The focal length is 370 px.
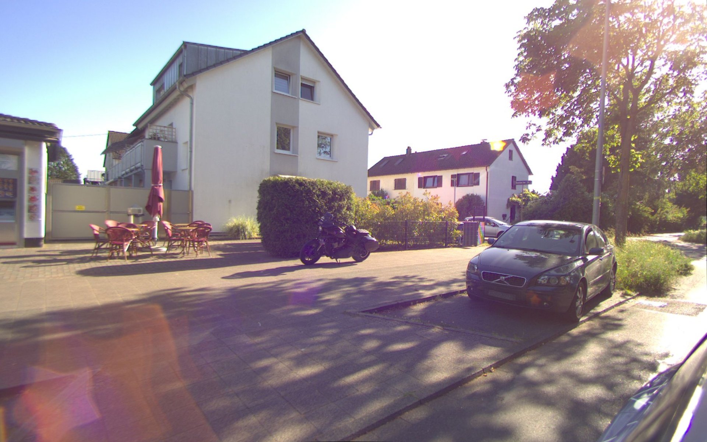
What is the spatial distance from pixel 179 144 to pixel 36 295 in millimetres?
12912

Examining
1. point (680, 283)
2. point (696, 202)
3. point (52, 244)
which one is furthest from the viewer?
point (696, 202)

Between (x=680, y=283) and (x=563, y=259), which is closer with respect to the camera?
(x=563, y=259)

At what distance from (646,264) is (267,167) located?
14457mm

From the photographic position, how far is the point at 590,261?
5879 millimetres

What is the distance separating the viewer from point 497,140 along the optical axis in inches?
1500

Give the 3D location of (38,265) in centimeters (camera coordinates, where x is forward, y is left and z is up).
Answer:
(795, 675, -101)

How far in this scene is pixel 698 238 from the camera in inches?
1051

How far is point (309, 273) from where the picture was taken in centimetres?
791

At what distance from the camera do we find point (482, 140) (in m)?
39.5

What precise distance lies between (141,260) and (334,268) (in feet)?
15.3

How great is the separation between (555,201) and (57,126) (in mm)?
30899

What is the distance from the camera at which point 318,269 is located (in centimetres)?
839

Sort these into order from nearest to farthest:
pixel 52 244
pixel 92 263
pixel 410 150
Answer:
pixel 92 263 < pixel 52 244 < pixel 410 150

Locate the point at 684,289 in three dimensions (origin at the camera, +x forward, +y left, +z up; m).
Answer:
(8.28, -7.61, -1.58)

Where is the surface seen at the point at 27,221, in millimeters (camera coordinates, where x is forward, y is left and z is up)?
(10458, 9196, -129)

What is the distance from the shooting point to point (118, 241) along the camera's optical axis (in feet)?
29.7

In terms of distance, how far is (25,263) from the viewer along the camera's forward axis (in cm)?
804

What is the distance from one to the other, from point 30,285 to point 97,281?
92 cm

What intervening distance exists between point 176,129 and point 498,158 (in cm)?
2862

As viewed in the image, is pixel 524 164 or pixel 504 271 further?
pixel 524 164

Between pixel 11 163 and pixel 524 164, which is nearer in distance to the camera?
pixel 11 163

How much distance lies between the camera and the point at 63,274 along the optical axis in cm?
706
